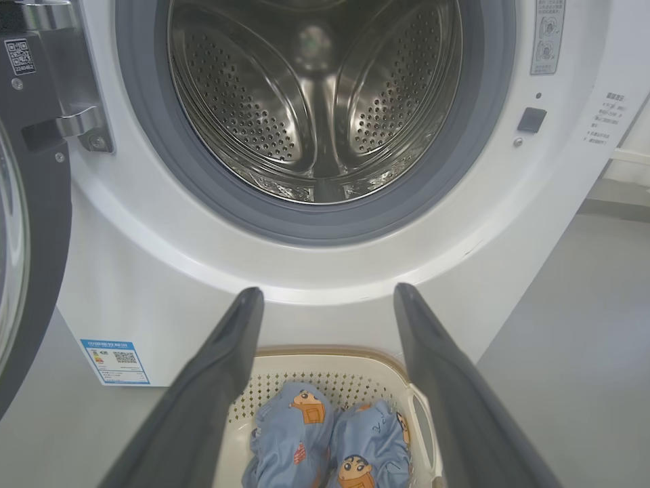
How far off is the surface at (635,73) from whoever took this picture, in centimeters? 25.6
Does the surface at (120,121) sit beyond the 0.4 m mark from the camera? no
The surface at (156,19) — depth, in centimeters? 23.7
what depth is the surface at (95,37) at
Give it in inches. 9.2
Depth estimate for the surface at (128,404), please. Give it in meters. 0.487
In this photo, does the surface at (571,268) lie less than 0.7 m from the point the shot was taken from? no
